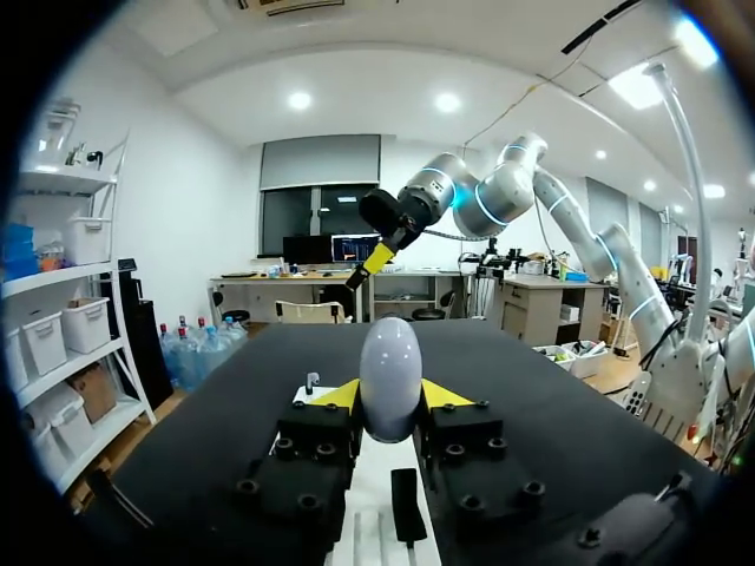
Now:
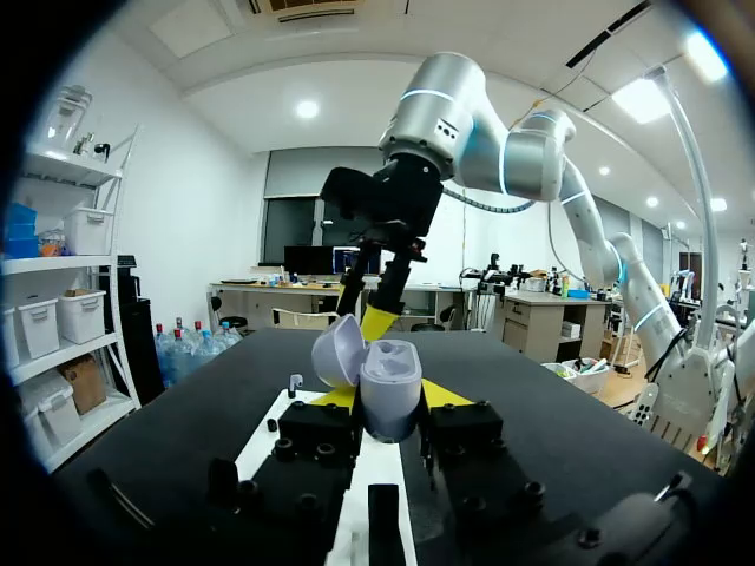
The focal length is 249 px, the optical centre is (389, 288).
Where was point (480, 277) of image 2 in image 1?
[479, 261]
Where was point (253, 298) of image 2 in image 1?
[254, 291]
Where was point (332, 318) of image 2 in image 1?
[334, 308]
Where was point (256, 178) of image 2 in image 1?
[251, 171]
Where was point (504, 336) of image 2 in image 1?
[504, 319]
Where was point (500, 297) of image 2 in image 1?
[499, 281]
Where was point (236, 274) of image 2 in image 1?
[236, 267]
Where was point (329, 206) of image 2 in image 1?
[326, 194]
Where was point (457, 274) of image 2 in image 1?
[455, 257]
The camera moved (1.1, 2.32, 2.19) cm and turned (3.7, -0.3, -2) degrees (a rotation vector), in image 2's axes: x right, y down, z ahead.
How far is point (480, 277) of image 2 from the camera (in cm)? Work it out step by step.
Match in image 1: (479, 261)
Lens distortion: small
Corrected for the turn = (479, 261) rotated by (-3.7, 0.3, 2) degrees = (481, 280)
Disparity in y = 280 - 277 = 3 px, too small to triangulate
Depth by eye ≈ 220.5 cm
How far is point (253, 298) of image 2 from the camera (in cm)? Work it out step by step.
Match in image 1: (254, 291)
Lens distortion: too large to triangulate
Depth by eye ≈ 259.9 cm
